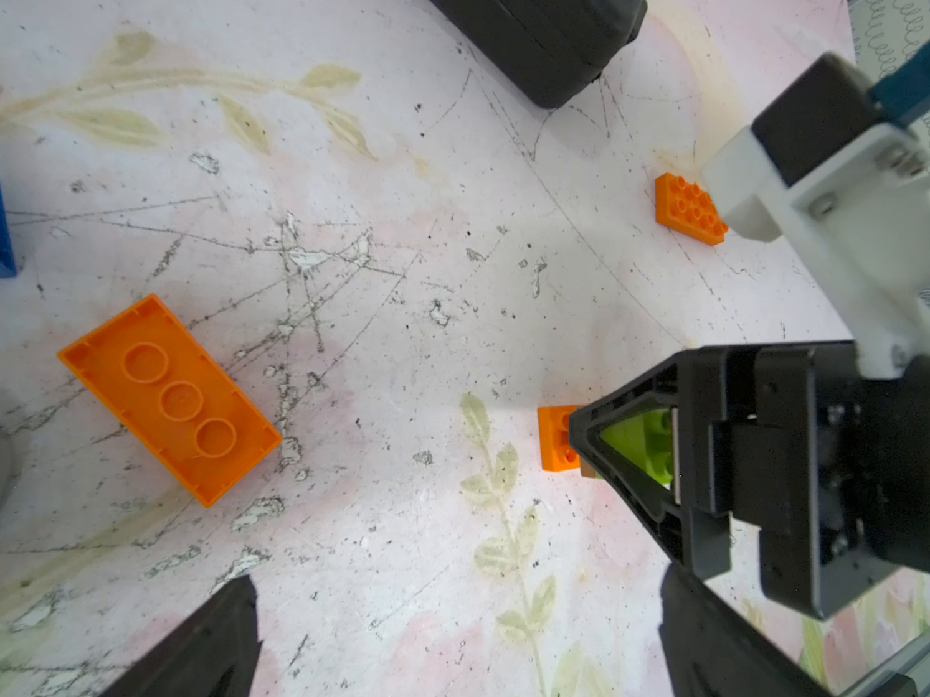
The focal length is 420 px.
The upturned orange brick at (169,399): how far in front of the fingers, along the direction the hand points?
Approx. 5.8 cm.
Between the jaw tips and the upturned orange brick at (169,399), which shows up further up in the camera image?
In the camera image, the upturned orange brick at (169,399) appears further up.
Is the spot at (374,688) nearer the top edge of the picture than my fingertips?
No.
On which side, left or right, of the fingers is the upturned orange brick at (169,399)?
It's left for the upturned orange brick at (169,399).
